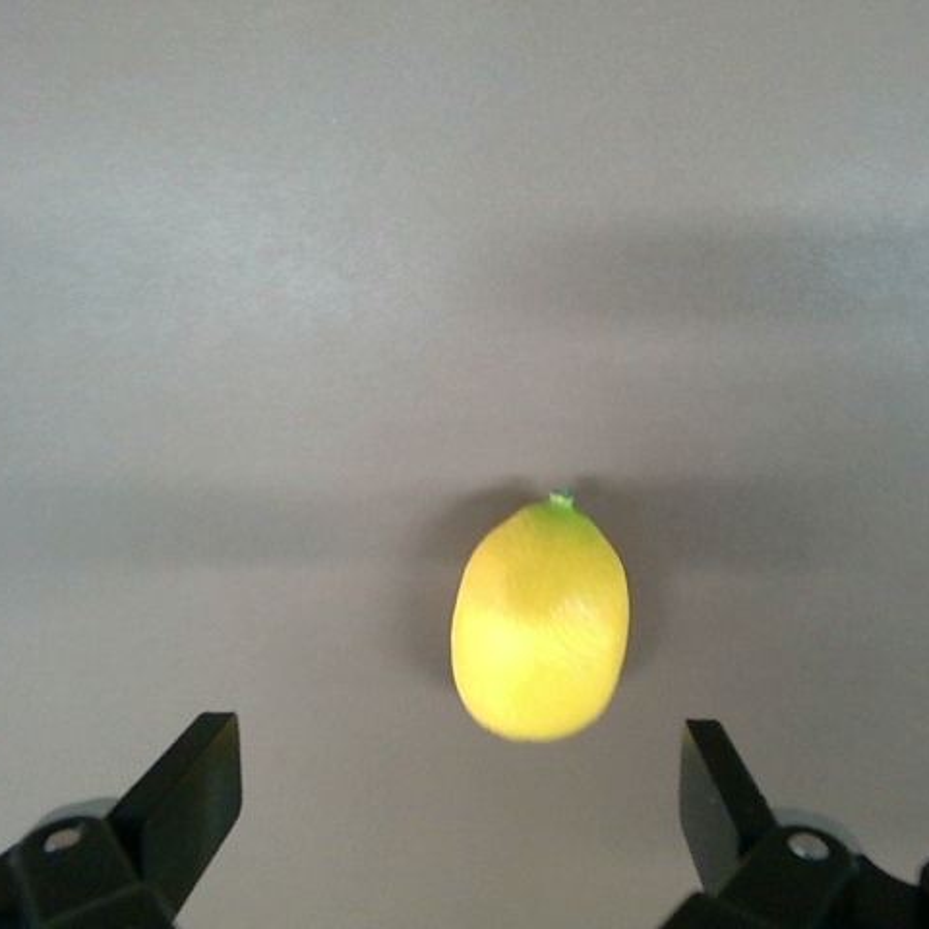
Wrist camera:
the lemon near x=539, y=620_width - 6.0 centimetres.
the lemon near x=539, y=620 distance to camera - 24.8 centimetres.
